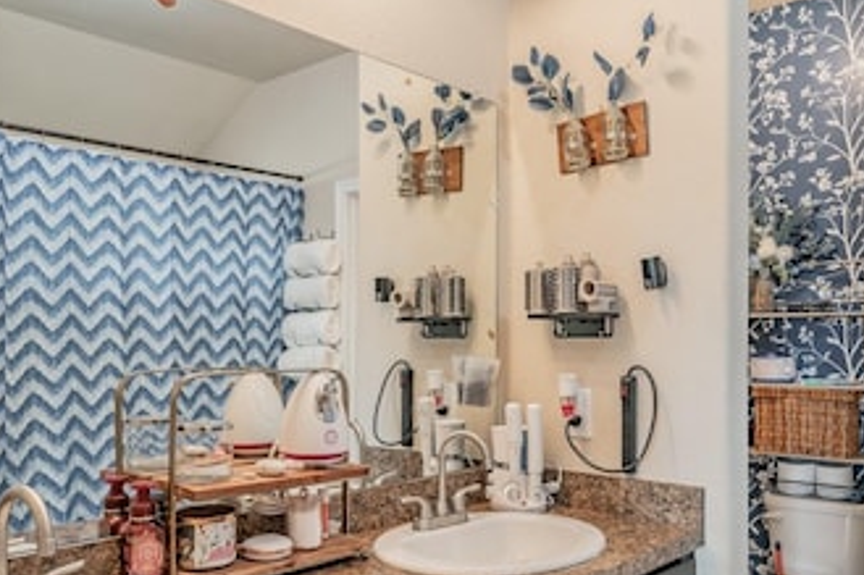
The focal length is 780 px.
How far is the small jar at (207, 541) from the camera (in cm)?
132.3
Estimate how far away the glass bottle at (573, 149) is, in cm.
199.8
